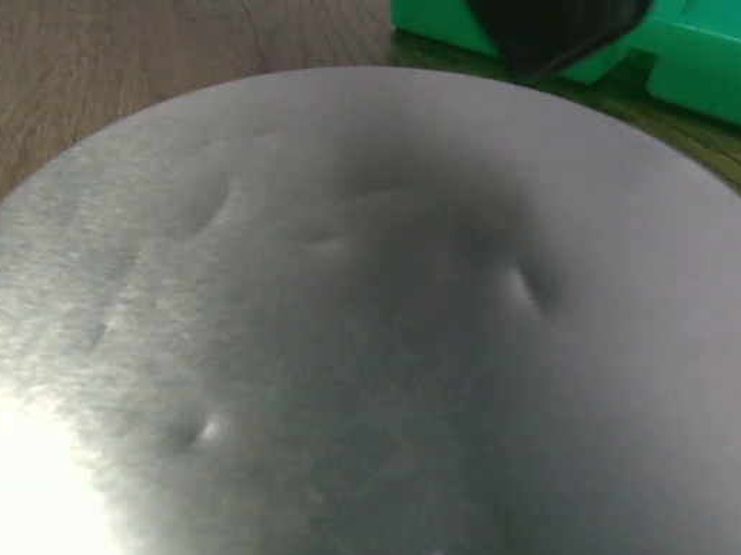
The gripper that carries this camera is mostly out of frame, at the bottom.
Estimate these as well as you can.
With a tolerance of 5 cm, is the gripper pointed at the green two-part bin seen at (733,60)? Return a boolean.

False

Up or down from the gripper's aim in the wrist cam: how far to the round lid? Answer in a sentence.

To line the gripper up with the round lid in its own frame, it must move 4.9 cm up.

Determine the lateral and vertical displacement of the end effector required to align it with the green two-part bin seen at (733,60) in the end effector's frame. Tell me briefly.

Shift 11.0 cm right and 7.8 cm up.

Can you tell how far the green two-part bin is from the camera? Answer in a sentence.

From the lens, the green two-part bin is about 16.5 cm away.

